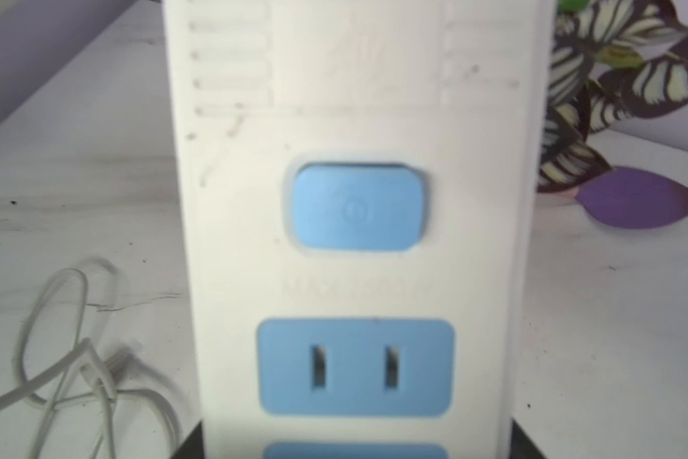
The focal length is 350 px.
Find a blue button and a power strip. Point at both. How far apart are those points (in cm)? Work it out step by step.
Blue button: at (359, 206), depth ≈ 5.5 cm
Power strip: at (359, 53), depth ≈ 5.3 cm
Difference in the image plane ≈ 2.2 cm
Depth difference = 5.5 - 5.3 = 0.2 cm
Distance = √(difference in the image plane² + depth difference²) = √(2.2² + 0.2²) = 2.2 cm
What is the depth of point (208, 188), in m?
0.06
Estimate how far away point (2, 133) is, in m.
0.54
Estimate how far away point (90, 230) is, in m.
0.43
